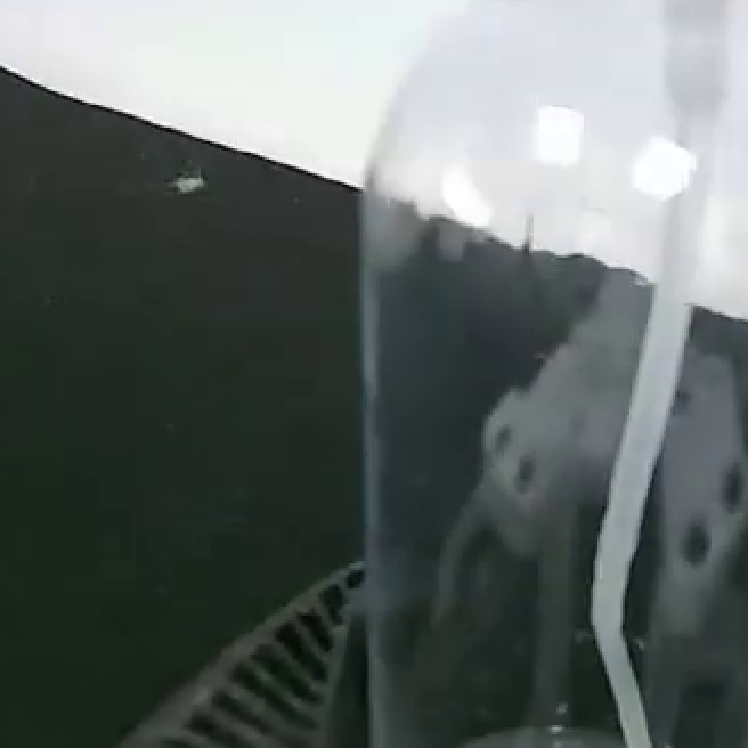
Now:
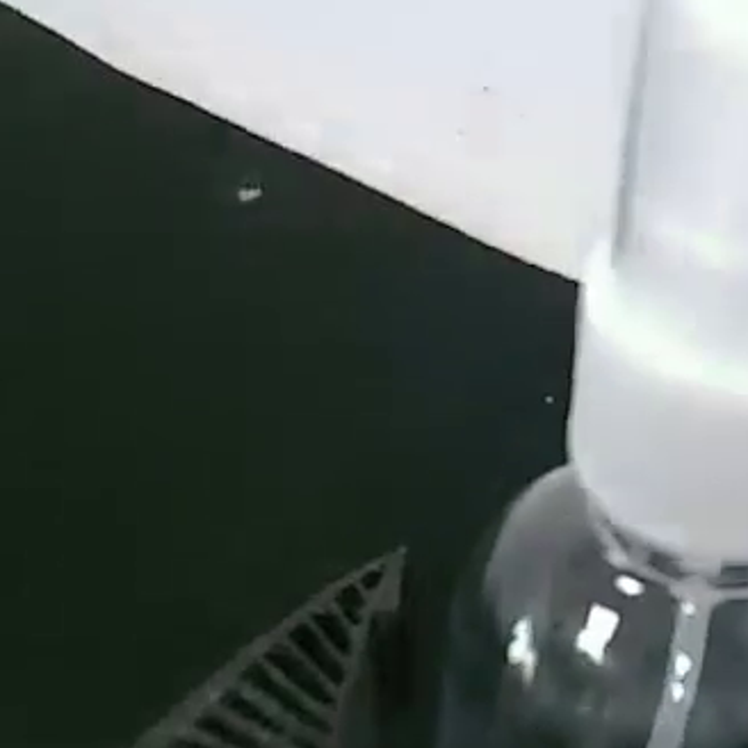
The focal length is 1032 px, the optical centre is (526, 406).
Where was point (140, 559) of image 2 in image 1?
[29, 562]
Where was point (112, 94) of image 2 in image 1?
[45, 109]
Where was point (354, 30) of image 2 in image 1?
[302, 16]
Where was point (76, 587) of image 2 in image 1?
out of view
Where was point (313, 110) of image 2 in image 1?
[265, 115]
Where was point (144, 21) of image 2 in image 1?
[85, 44]
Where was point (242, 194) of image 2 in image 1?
[182, 185]
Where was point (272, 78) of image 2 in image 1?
[220, 86]
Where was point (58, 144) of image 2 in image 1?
out of view
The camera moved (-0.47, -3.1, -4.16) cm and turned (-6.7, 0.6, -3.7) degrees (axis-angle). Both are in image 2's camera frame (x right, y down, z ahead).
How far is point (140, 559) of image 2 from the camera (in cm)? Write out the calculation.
Same point in image 1: (29, 562)
Lens distortion: small
Without the rotation = (29, 562) rotated by (6.7, -0.6, 3.7) degrees = (15, 408)
Shift in y = 408 − 559 = -151 px
Pixels from centre = 408 − 406 = 2 px
Depth = (focal length × move down − pixels from centre × move ahead) / shift = (1032 × (-3.1) − 2 × (-4.16)) / (-151) = (-3199.2 − (-8.32)) / (-151) = -3190.88 / (-151) = 21.1 cm
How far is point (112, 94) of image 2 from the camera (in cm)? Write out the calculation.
Same point in image 1: (45, 109)
Lens distortion: small
Without the rotation = (45, 109) rotated by (6.7, -0.6, 3.7) degrees = (35, -62)
Shift in y = -62 − 94 = -156 px
Pixels from centre = -62 − 406 = -468 px
Depth = (focal length × move down − pixels from centre × move ahead) / shift = (1032 × (-3.1) − (-468) × (-4.16)) / (-156) = (-3199.2 − 1946.88) / (-156) = -5146.08 / (-156) = 33.0 cm
